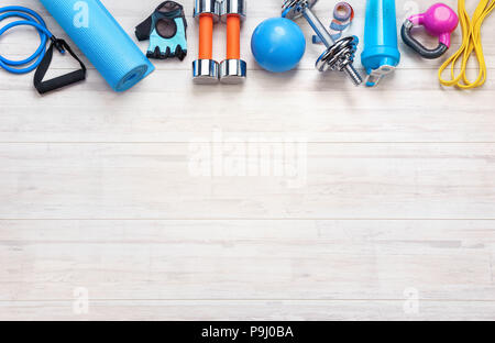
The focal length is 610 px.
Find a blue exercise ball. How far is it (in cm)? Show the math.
Location: (278, 44)
Edge pixels: (272, 18), (283, 72)
Apparent span = √((283 - 272)² + (72 - 18)²) = 55 px
Actual span ≈ 14.2 cm
Depth = focal length · actual span / apparent span = 610 · 14.2 / 55 = 157.5 cm
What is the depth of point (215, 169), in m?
1.636
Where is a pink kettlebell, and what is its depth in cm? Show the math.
Location: (433, 26)
Edge pixels: (409, 46), (453, 10)
Apparent span = √((453 - 409)² + (46 - 10)²) = 57 px
Actual span ≈ 15.3 cm
Depth = focal length · actual span / apparent span = 610 · 15.3 / 57 = 163.7 cm
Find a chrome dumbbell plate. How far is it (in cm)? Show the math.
Location: (338, 55)
Edge pixels: (318, 69), (355, 42)
Apparent span = √((355 - 318)² + (69 - 42)²) = 46 px
Actual span ≈ 12.1 cm
Depth = focal length · actual span / apparent span = 610 · 12.1 / 46 = 160.5 cm
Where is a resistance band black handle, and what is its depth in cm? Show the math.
Location: (61, 78)
Edge pixels: (40, 93), (72, 50)
Apparent span = √((72 - 40)² + (93 - 50)²) = 54 px
Actual span ≈ 14.6 cm
Depth = focal length · actual span / apparent span = 610 · 14.6 / 54 = 164.9 cm
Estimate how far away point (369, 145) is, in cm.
165.1
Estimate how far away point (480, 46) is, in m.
1.671
